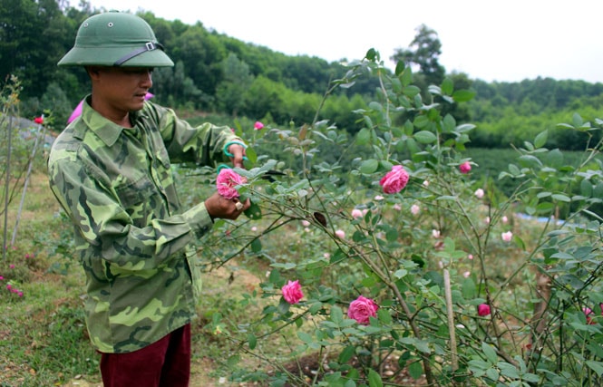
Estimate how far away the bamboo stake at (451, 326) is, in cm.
142.4
